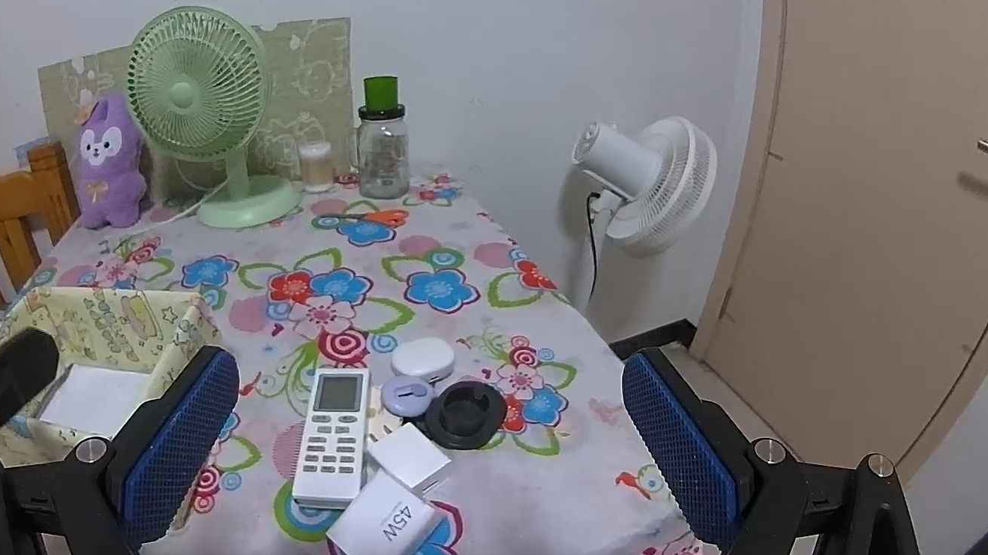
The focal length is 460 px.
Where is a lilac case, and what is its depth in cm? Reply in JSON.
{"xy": [408, 394], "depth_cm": 34.6}
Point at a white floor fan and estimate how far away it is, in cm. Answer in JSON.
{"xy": [648, 181], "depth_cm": 79.8}
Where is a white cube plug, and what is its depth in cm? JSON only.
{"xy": [409, 460], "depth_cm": 28.0}
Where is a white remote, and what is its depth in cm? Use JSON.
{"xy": [333, 437], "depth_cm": 29.0}
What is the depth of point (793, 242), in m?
0.941
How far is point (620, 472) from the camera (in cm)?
28.0
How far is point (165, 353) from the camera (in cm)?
26.1
